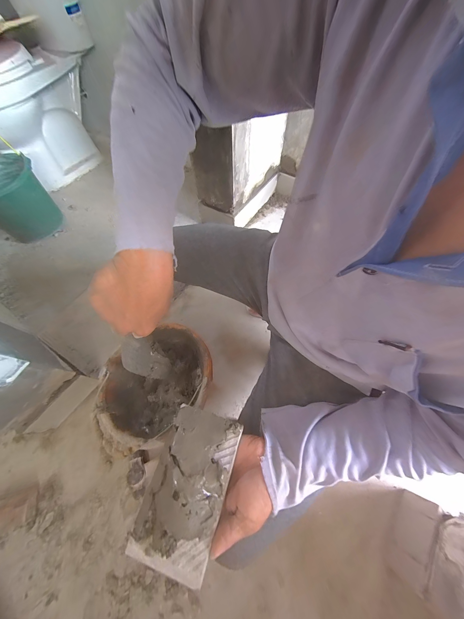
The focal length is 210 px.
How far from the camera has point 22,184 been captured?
2.345ft

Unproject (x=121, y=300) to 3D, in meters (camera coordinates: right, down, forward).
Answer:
(-0.120, -0.009, 0.226)

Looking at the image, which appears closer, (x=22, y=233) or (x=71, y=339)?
(x=71, y=339)

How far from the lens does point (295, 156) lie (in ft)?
2.728

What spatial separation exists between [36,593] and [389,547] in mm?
744

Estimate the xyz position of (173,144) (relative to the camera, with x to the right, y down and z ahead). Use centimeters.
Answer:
(-6.4, -17.8, 22.5)

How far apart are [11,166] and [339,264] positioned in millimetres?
1204

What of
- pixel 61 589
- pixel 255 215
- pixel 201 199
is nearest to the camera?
pixel 61 589

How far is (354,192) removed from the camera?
17.1 centimetres

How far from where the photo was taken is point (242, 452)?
0.920 feet

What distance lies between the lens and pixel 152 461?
513 millimetres

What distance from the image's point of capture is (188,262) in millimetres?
472

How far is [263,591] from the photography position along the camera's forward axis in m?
0.428

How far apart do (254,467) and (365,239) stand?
0.290m

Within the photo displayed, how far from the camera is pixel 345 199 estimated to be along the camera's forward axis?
0.587ft

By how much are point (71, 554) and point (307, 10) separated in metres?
0.903

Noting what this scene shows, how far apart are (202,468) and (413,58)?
38.6cm

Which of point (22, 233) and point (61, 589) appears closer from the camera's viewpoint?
point (61, 589)

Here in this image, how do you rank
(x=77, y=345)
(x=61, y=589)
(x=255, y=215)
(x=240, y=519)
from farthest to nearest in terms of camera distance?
1. (x=255, y=215)
2. (x=77, y=345)
3. (x=61, y=589)
4. (x=240, y=519)

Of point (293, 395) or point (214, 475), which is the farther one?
point (293, 395)

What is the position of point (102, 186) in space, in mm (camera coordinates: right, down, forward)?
(-651, -619, 1053)

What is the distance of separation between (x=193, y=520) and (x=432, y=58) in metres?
0.410

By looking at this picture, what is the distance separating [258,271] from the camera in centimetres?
44.1
